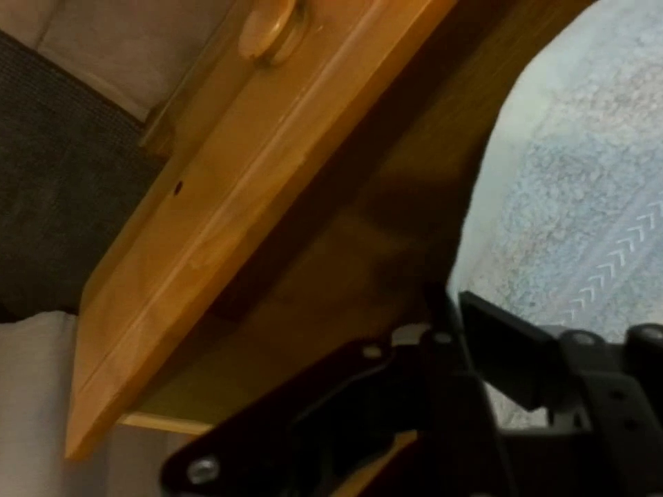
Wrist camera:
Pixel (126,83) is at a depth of 88.8 centimetres.
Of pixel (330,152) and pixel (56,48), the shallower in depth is pixel (330,152).
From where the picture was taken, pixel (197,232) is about 27.1 centimetres away.
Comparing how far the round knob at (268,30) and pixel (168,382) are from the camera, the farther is pixel (168,382).
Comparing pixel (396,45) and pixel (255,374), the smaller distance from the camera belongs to pixel (396,45).
